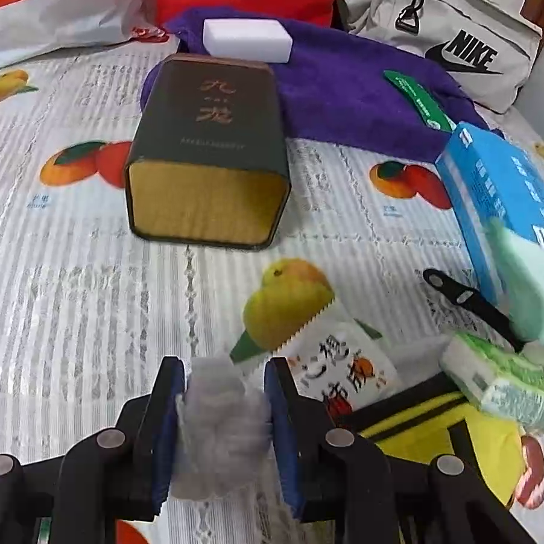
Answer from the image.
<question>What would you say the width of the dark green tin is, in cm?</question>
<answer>7.5 centimetres</answer>
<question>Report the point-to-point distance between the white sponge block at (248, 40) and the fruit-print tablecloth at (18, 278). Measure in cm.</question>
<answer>28.9 centimetres</answer>
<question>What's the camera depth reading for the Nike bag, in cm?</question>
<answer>33.6 centimetres</answer>
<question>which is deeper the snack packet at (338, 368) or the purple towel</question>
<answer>The purple towel</answer>
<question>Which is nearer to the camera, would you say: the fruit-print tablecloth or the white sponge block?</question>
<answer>The fruit-print tablecloth</answer>
